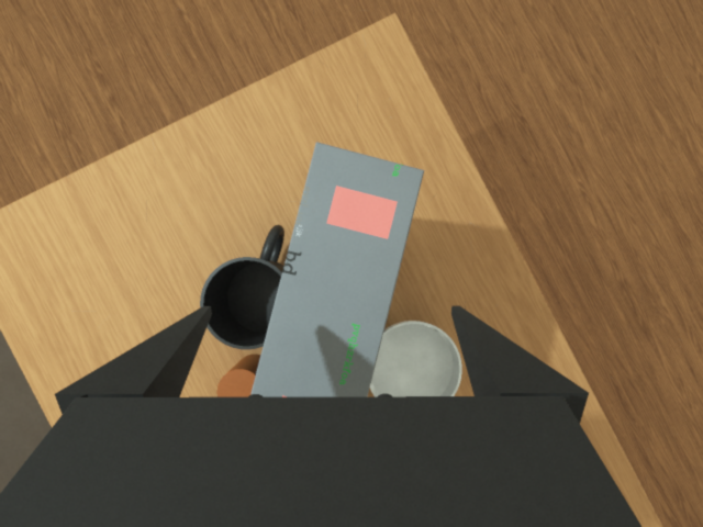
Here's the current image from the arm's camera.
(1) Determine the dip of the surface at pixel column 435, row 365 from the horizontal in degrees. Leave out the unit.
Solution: 0
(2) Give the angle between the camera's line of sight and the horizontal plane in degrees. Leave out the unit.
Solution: 88
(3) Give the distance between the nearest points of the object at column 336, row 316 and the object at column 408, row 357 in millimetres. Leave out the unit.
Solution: 22
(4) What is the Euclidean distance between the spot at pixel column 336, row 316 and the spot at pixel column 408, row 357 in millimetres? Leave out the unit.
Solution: 268
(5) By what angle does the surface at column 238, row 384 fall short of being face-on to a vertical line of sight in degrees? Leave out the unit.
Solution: 0
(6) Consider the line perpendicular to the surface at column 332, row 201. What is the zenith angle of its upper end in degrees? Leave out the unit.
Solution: 0
